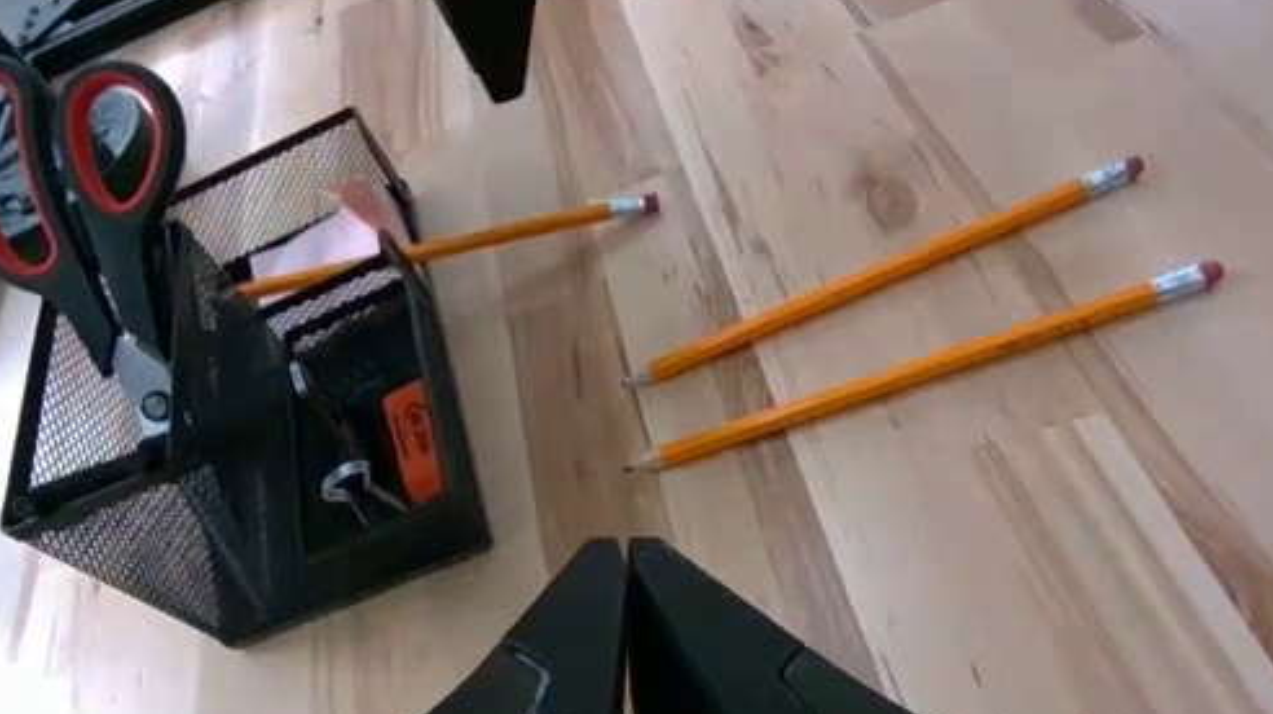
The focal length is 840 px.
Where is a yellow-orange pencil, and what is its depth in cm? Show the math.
Position in the image: (1121, 172)
Edge pixels: (626, 381), (1141, 164)
Size in the image = sqrt((1141 - 626)^2 + (381 - 164)^2) = 559 px
Physical size ≈ 18.9 cm
Depth = focal length * physical size / size in the image = 840 * 18.9 / 559 = 28.4 cm
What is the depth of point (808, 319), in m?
0.297
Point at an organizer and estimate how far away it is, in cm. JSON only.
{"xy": [184, 516], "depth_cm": 24.2}
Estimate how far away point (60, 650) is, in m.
0.331
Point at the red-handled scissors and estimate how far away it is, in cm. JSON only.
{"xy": [58, 259], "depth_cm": 26.1}
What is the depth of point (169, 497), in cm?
23.3
